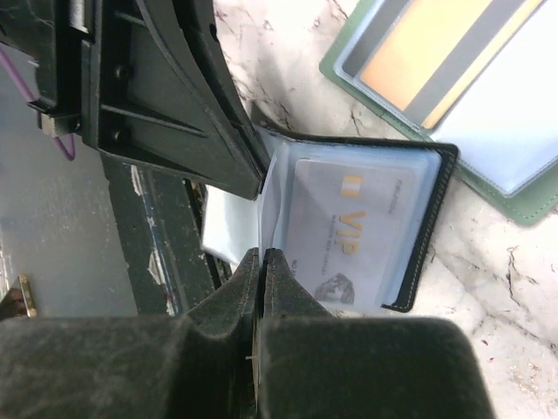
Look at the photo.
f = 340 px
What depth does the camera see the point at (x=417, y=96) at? The depth is 19.0 centimeters.
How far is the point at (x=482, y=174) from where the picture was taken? I'd say 16.4 centimeters.
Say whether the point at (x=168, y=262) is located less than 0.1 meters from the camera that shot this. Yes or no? no
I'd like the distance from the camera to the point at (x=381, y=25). 19.8 centimeters or so.
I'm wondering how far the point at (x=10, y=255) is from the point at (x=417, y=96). approx 70.0 centimeters
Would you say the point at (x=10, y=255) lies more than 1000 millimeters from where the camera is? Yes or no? no
